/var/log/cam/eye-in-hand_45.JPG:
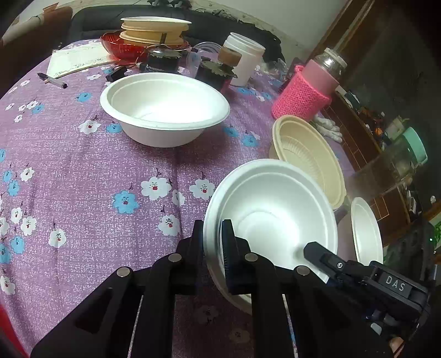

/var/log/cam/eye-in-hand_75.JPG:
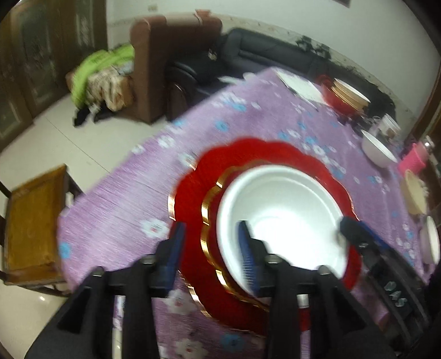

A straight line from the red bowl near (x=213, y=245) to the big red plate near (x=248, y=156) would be 3.7 inches long.
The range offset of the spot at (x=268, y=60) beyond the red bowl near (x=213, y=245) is 42.0 inches.
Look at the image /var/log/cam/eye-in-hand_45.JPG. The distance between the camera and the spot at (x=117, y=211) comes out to 4.8 inches.
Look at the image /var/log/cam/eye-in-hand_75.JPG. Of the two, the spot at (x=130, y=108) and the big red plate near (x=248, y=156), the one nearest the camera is the big red plate near (x=248, y=156).
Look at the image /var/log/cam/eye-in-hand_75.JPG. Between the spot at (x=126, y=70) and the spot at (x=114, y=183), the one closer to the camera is the spot at (x=114, y=183).
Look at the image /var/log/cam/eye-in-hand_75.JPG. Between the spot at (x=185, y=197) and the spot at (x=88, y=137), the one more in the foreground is the spot at (x=185, y=197).
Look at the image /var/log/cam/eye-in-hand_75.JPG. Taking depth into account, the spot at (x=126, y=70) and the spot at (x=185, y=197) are 60.0 inches apart.
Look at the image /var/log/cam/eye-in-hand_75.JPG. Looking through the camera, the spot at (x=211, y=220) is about 5.1 inches away.
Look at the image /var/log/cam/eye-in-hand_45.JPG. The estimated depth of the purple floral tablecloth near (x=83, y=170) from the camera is 4.9 inches.
